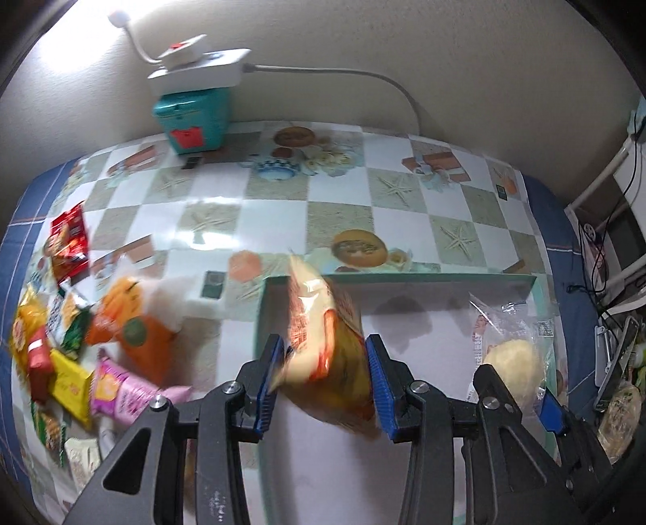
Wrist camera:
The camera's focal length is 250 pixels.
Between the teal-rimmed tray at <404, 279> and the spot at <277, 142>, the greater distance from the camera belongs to the spot at <277, 142>.
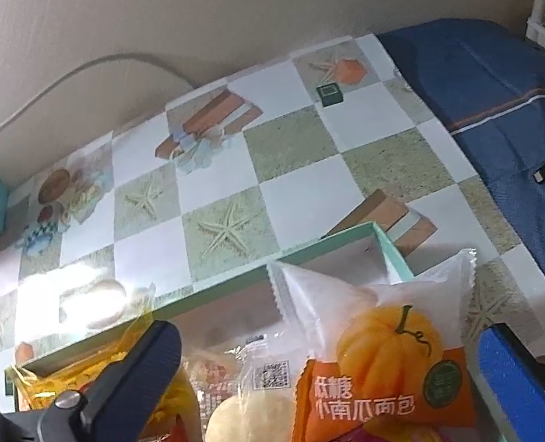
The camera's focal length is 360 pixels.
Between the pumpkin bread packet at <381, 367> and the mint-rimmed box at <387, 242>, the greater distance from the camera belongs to the mint-rimmed box.
